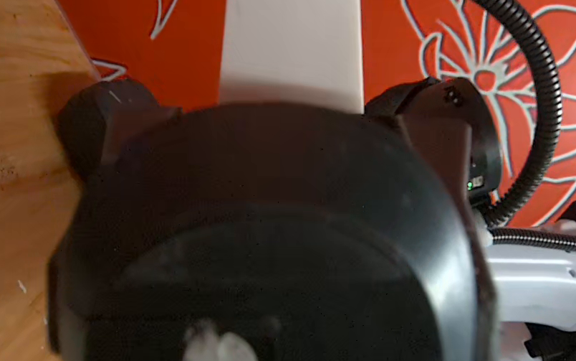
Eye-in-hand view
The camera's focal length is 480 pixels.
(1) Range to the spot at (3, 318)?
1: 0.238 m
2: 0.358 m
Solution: 2
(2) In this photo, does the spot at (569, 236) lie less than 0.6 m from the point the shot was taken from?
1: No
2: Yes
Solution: 2
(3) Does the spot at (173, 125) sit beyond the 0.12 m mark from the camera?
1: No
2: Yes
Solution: 1
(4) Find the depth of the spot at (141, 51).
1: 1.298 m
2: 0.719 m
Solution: 2
